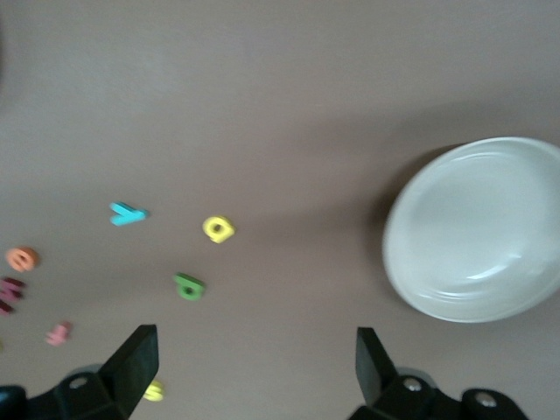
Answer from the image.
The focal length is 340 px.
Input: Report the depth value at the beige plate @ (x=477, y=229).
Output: 0.351 m
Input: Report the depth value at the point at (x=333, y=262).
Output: 0.370 m
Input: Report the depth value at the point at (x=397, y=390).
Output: 0.102 m
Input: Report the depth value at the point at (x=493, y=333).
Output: 0.398 m
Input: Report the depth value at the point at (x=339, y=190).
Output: 0.343 m
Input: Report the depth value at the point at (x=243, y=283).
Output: 0.380 m
